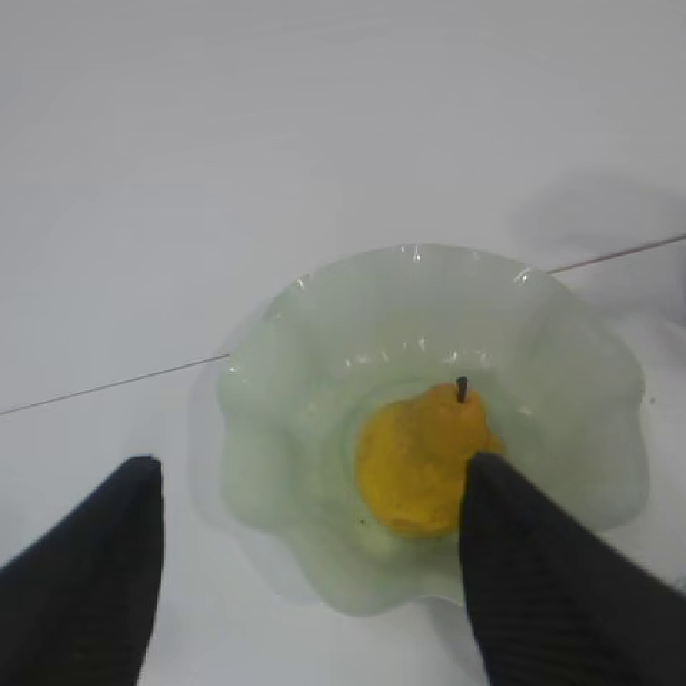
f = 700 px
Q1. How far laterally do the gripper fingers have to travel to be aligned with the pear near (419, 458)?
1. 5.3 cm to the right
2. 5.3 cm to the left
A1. 1. 5.3 cm to the right

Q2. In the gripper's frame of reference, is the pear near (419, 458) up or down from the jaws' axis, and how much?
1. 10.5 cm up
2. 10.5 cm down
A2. 2. 10.5 cm down

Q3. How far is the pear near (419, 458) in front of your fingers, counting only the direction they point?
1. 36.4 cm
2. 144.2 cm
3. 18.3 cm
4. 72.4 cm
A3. 3. 18.3 cm

